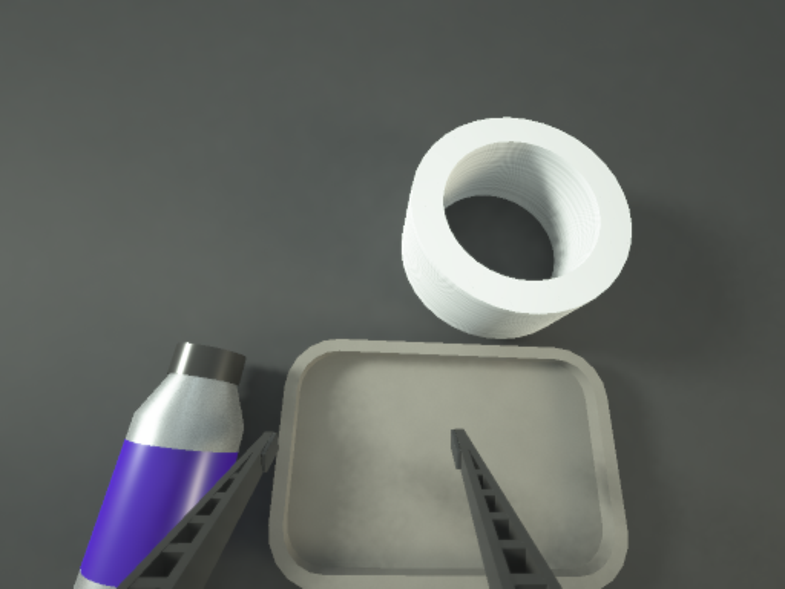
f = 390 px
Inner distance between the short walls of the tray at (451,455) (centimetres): 14.4
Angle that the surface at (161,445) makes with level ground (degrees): 2
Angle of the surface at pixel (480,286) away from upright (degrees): 90
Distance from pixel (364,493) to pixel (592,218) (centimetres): 17.1
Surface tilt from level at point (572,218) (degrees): 90
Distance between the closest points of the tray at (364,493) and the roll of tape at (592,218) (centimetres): 0.7
